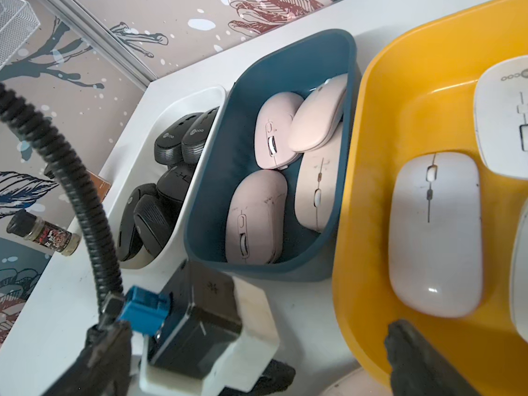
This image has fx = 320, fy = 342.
Is the pointing axis of your fingers within 1.6 inches of the blue bin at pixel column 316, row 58? (yes/no)
no
distance left right from fingers to the black mice at pixel column 129, row 238? Tell me briefly.
Best guess: 6.3 inches to the left.
The black mouse at pixel column 198, row 132 left of the gripper? (yes/no)
yes
Camera distance of the black mouse at pixel column 198, row 132? Answer in a sentence.
It's about 15.4 inches away.
Moving forward 30 inches along where it's aimed, does the hand stay short of the blue bin? (yes/no)
no
How far must the jaws travel forward to reach the level of the black mice at pixel column 129, row 238? Tell me briefly.
About 9.3 inches along the axis.
